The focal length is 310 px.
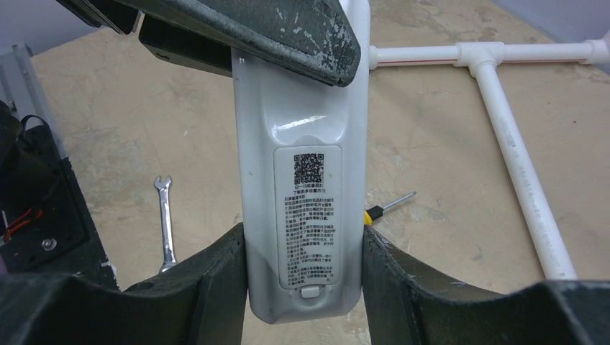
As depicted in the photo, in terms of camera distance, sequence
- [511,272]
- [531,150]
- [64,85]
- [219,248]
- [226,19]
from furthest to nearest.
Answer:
1. [64,85]
2. [531,150]
3. [511,272]
4. [219,248]
5. [226,19]

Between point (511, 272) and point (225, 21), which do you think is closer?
point (225, 21)

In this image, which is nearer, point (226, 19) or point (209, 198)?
point (226, 19)

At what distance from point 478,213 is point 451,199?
3.4 centimetres

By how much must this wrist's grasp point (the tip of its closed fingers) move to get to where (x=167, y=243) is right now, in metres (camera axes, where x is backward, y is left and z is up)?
(-0.199, 0.159, -0.048)

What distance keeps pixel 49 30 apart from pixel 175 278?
646 mm

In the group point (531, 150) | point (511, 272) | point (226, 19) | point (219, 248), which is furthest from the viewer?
point (531, 150)

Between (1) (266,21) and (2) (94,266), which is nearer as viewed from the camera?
(1) (266,21)

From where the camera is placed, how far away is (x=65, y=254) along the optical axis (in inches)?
13.64

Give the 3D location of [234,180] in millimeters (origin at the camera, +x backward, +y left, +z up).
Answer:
(-386, 95, -4)

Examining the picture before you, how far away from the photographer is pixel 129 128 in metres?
0.426

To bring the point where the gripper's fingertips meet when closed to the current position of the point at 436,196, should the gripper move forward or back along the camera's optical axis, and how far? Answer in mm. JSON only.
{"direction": "forward", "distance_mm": 223}

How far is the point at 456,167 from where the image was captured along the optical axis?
39.0 centimetres

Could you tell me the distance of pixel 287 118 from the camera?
108mm

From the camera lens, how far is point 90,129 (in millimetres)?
426

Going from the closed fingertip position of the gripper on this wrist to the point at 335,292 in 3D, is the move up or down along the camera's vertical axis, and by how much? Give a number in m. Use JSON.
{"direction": "down", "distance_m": 0.020}

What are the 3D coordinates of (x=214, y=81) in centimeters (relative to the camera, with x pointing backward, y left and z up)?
(-46.3, 14.3, 14.2)

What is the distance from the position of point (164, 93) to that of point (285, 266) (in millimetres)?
421

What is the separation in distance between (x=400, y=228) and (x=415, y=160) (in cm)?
9.5

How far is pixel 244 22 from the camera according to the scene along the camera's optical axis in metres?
0.081

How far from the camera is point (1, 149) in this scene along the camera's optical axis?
0.298m

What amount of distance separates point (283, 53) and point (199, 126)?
0.368 meters

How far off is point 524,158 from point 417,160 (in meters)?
0.120

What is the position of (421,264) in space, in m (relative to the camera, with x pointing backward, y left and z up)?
(-0.094, -0.033, -0.026)

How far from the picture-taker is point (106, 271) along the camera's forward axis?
33.9 centimetres

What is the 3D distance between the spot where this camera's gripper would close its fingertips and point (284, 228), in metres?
0.033

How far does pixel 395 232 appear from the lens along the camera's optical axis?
352mm
